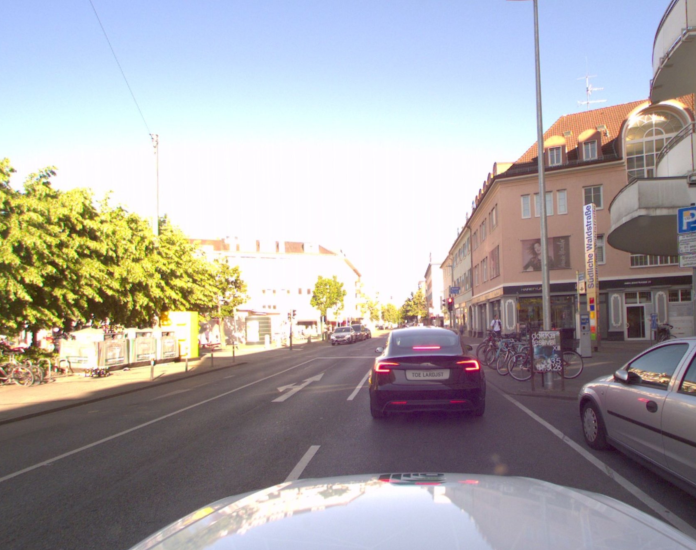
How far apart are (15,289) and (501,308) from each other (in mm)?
24255

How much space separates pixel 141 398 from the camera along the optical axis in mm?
10364

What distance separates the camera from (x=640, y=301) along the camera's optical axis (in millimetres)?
22089

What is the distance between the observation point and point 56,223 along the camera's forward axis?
51.7 ft

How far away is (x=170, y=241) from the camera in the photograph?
21.9 metres

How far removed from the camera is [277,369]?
15484 millimetres

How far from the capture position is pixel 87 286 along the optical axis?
1653 centimetres

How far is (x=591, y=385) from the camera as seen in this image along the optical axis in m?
4.31

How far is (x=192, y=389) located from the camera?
1137 cm

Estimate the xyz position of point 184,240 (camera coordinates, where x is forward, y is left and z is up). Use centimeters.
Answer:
(2406, 874, 174)

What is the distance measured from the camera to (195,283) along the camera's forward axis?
23.7 m

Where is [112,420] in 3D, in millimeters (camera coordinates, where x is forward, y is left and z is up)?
(7567, 4111, -2598)

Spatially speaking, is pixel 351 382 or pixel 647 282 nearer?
pixel 351 382

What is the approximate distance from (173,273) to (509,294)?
19.9 meters

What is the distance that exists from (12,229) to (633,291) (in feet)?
94.8

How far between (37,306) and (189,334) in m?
6.75

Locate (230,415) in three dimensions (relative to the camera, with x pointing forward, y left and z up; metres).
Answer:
(7.02, 1.97, -2.41)

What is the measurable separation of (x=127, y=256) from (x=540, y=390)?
16.8 meters

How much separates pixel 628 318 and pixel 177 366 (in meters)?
28.4

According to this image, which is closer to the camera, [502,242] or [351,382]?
[351,382]

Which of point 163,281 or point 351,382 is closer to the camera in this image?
point 351,382

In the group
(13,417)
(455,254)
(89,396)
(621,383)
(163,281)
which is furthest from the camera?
(455,254)

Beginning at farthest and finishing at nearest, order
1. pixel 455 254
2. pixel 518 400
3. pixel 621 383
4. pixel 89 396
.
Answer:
1. pixel 455 254
2. pixel 89 396
3. pixel 518 400
4. pixel 621 383
